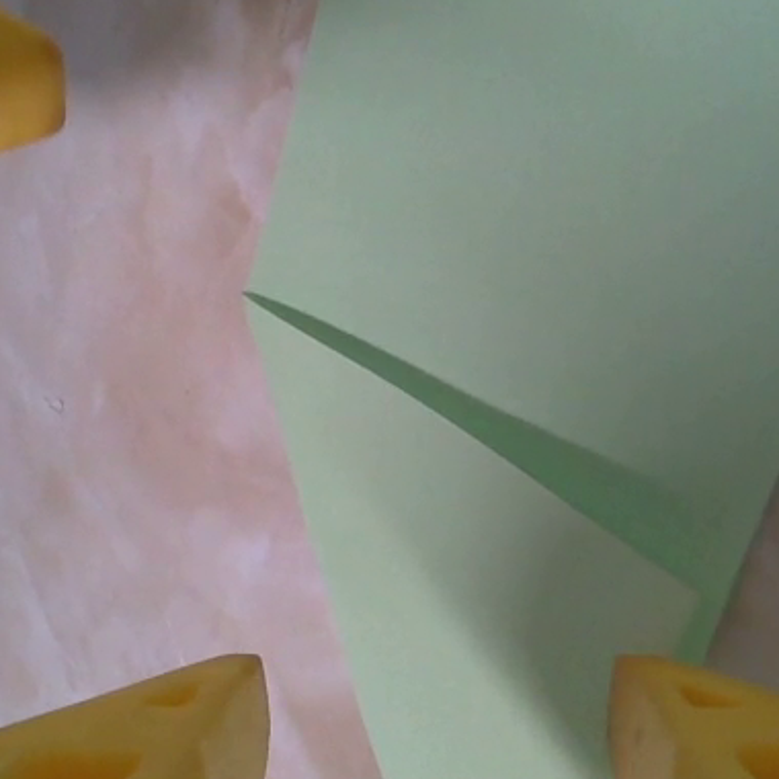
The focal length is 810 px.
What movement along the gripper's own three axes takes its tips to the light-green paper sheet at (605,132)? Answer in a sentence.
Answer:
It needs 23 millimetres to the right, 56 millimetres up and 47 millimetres forward.
